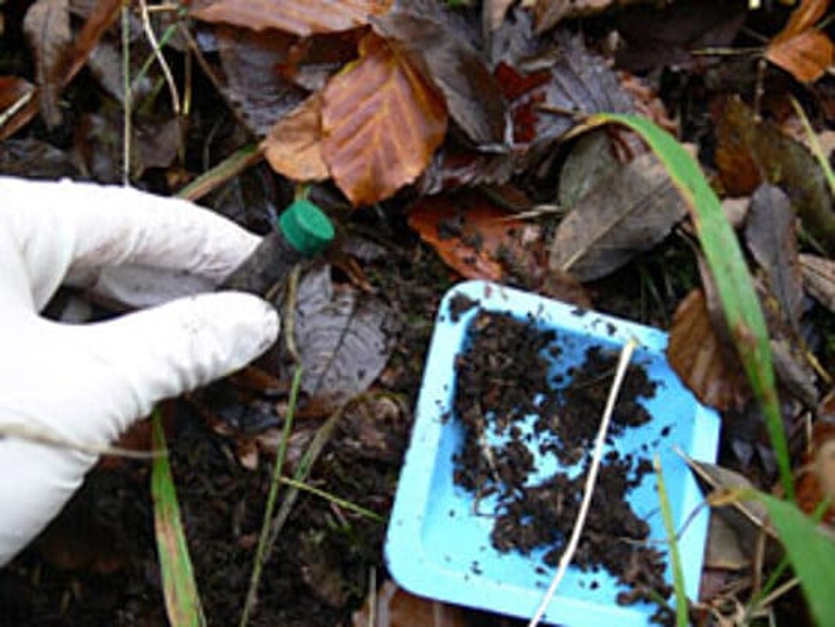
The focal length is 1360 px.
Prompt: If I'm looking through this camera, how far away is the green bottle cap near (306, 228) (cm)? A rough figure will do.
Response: 38 cm

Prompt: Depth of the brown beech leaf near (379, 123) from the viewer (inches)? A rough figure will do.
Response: 16 in

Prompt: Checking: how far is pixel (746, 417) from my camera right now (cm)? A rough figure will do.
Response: 43 cm

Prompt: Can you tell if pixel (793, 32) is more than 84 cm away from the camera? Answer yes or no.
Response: no

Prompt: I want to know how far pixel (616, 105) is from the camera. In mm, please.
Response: 445 mm

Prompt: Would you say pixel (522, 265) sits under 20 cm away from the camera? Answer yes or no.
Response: no

